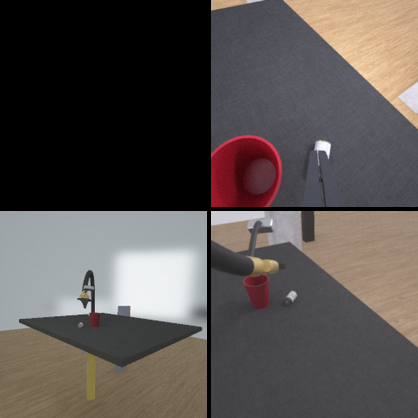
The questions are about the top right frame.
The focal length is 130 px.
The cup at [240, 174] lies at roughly 19 cm from the camera.
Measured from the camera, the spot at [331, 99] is 29 cm away.
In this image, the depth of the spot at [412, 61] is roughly 194 cm.
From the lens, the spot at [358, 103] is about 30 cm away.
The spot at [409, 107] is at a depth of 151 cm.
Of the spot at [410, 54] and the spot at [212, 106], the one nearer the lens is the spot at [212, 106].
